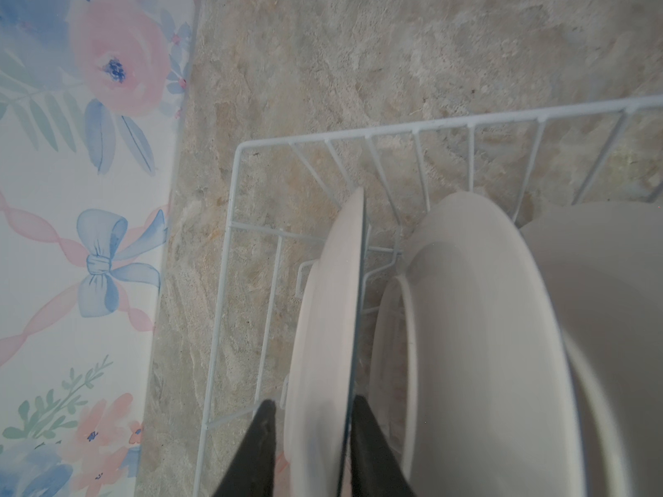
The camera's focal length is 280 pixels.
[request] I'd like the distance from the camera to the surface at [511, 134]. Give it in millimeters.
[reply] The surface at [511, 134] sits about 230 mm away.
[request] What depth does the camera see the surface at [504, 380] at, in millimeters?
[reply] About 78 mm.
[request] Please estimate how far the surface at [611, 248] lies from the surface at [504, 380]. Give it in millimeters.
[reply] Approximately 68 mm.
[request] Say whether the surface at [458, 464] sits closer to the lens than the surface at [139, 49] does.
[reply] Yes
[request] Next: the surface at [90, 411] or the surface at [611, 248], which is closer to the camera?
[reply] The surface at [611, 248] sits closer.
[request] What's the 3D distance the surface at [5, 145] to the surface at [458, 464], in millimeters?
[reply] Around 474 mm, point to point.
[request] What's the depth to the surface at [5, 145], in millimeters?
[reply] It's about 280 mm away.
